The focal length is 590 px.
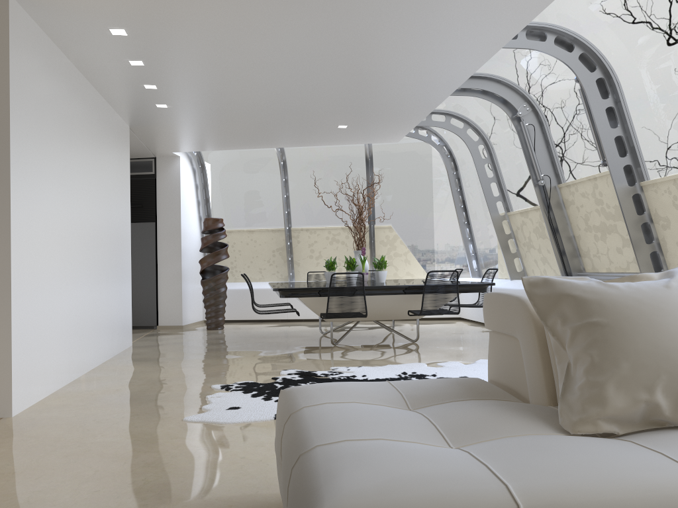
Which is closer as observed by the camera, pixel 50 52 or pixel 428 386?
pixel 428 386

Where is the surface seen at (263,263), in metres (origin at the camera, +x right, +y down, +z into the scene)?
(-1.43, 0.18, 11.08)

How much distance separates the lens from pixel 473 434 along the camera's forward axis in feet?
5.63

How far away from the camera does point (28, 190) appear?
14.1 feet

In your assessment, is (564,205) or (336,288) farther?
(564,205)

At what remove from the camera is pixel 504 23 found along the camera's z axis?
15.5ft

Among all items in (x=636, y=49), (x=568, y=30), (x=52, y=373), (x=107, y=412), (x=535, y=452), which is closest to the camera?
(x=535, y=452)

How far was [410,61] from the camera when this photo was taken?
218 inches

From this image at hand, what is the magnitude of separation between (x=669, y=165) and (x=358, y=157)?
577 centimetres

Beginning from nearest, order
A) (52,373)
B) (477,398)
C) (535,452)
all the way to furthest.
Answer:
(535,452)
(477,398)
(52,373)

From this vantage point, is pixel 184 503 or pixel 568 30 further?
pixel 568 30

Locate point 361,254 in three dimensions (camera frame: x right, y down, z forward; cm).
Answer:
(30, 1, 796)

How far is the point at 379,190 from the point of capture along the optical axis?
10.6 meters

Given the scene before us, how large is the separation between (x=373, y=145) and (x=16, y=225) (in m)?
6.94

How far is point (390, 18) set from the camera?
458cm

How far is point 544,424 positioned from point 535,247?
22.5ft

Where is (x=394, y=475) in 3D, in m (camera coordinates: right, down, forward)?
(0.13, 0.50, 1.33)

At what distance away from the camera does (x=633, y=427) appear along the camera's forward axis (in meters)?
1.69

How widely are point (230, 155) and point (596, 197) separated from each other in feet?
20.9

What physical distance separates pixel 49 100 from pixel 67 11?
78 cm

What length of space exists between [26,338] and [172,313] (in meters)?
5.65

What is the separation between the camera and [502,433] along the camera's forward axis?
170 centimetres

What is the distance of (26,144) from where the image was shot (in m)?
4.29
